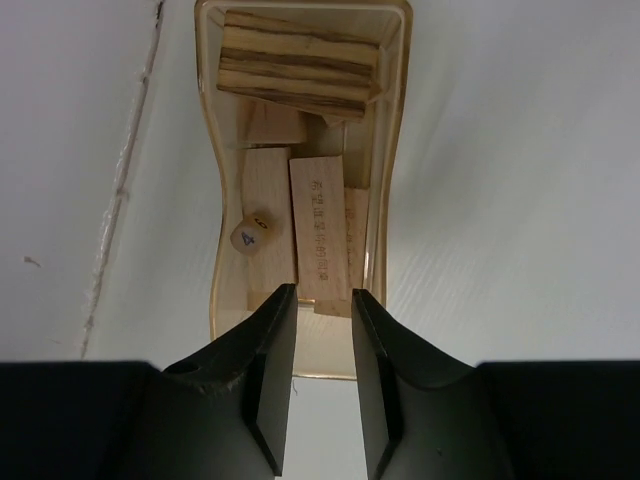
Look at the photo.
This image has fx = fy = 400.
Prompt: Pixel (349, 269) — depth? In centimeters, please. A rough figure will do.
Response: Estimated at 22 cm.

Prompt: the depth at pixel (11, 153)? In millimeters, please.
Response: Maybe 222 mm.

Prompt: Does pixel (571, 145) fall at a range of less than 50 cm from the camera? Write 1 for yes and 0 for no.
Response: 1

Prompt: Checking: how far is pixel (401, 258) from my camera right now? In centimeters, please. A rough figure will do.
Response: Approximately 23 cm.

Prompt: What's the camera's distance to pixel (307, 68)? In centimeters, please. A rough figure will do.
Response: 15 cm from the camera.

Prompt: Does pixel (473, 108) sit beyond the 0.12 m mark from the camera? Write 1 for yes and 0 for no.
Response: 1

